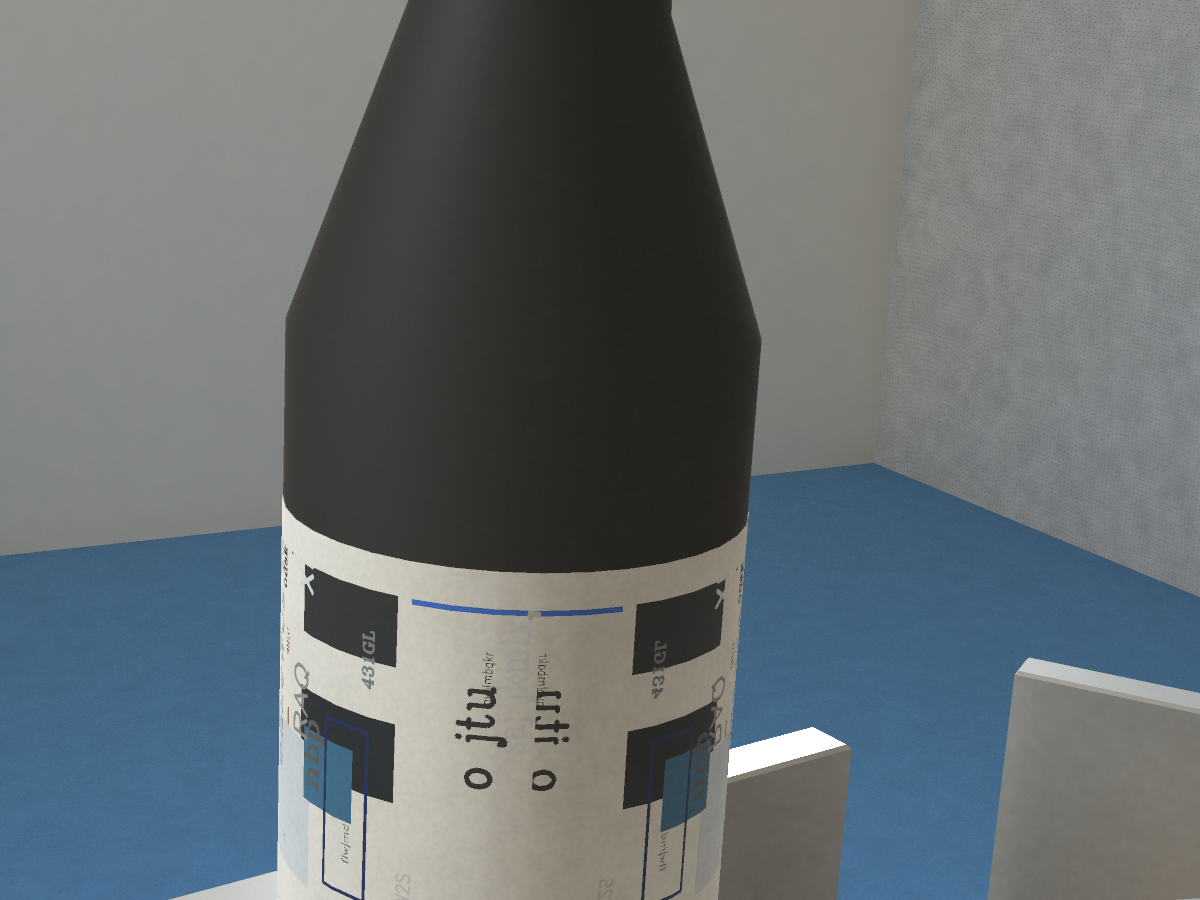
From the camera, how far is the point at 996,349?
14.123ft

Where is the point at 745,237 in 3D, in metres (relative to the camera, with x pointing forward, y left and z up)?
(4.362, -0.339, 0.495)

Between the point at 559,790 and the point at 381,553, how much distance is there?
35 millimetres

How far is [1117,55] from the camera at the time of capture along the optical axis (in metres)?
3.911

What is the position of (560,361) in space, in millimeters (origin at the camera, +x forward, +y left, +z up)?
(209, 4, 10)

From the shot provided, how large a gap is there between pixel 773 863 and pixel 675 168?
27.1cm

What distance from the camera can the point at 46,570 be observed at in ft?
11.806

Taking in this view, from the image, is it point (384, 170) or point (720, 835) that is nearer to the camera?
point (384, 170)

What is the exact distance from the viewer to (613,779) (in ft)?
0.737

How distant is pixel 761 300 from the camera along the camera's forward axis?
443.0 cm

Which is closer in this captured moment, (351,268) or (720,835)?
(351,268)

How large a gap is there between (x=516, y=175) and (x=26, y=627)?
326.9 centimetres

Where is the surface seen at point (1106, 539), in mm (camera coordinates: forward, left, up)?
(4052, -1095, -193)

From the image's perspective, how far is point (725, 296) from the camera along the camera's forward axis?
0.224 metres

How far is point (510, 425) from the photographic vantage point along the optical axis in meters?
0.210

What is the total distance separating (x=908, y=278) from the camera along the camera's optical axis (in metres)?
4.556

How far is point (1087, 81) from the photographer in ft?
13.094

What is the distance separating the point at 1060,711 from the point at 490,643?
0.329 m

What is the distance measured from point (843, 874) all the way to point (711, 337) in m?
2.453
